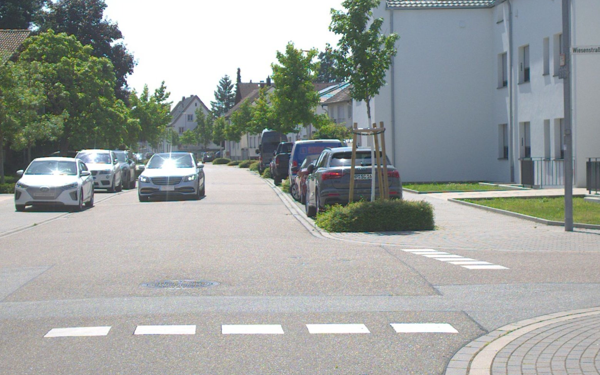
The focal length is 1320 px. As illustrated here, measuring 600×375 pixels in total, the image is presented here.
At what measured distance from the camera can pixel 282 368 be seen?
29.6 feet

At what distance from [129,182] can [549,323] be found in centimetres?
4267

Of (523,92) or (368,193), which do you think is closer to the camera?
(368,193)

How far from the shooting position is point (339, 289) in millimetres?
13781

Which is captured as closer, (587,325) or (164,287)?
(587,325)

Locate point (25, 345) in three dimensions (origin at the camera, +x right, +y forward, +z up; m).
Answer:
(-2.11, 10.20, -1.21)

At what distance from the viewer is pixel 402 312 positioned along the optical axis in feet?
39.2

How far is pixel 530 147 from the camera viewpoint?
50456mm

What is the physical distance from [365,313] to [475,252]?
707cm

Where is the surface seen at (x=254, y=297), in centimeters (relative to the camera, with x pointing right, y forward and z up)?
(-45, 1306, -108)

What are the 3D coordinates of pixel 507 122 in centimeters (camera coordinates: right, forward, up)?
(859, 5467, 269)

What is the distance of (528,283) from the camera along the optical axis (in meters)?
14.2

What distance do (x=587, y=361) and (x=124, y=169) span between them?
4244 centimetres

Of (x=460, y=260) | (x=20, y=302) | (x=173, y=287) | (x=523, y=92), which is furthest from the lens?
(x=523, y=92)

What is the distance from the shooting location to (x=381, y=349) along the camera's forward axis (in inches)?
385

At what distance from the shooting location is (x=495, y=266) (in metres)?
16.2

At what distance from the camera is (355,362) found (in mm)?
9388

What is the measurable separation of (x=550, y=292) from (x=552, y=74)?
3448 cm

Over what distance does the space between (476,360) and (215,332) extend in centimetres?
237

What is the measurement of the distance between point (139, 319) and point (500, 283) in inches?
179

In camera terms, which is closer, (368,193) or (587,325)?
(587,325)

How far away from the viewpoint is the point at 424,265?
16388 millimetres

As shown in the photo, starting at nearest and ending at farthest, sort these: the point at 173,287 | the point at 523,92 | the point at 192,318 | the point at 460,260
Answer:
the point at 192,318 → the point at 173,287 → the point at 460,260 → the point at 523,92
